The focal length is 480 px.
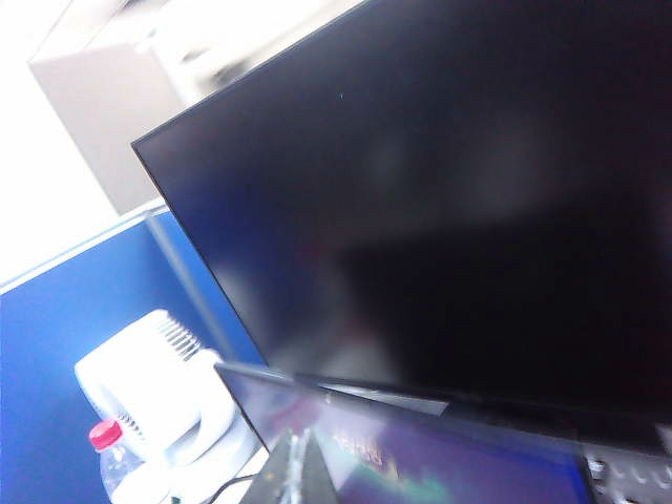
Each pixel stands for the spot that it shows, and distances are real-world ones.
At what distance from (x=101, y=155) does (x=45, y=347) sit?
1232 mm

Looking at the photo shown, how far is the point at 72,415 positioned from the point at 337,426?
65.5 centimetres

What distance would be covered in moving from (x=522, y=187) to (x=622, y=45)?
4.06 inches

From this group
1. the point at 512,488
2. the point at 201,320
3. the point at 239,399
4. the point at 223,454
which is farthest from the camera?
the point at 201,320

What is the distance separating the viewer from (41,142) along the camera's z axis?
5.461 feet

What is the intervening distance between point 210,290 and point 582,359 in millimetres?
778

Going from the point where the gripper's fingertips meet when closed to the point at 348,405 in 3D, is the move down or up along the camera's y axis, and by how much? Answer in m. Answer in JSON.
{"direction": "down", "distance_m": 0.082}

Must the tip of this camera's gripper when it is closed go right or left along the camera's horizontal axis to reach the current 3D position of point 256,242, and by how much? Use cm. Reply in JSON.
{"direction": "left", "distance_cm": 8.8}

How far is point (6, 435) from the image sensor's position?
0.763m

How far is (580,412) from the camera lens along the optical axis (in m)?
0.400

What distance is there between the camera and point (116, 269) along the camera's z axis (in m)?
0.922

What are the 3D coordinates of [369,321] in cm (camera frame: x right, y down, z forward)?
(2.8, 7.5, 50.0)

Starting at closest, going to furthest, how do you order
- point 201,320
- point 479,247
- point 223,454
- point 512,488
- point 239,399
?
point 512,488 < point 479,247 < point 239,399 < point 223,454 < point 201,320

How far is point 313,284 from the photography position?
52.1 centimetres

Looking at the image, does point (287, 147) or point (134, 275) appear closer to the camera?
point (287, 147)

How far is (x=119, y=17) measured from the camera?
78.83 inches

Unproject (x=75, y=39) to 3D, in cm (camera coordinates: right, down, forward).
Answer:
(-104.8, -82.9, 188.0)

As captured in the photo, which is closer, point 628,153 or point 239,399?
point 628,153

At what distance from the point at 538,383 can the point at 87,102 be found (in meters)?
1.958

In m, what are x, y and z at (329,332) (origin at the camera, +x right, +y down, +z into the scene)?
(-0.015, 0.095, 0.553)

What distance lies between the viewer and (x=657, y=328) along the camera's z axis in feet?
1.074

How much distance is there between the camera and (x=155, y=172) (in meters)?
0.592

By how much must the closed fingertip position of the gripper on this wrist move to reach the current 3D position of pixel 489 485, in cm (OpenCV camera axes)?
(10.0, 10.8, 20.0)

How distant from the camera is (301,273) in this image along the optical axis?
524mm

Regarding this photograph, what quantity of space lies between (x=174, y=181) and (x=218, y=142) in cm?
11.7

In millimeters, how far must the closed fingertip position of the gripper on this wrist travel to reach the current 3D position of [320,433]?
358
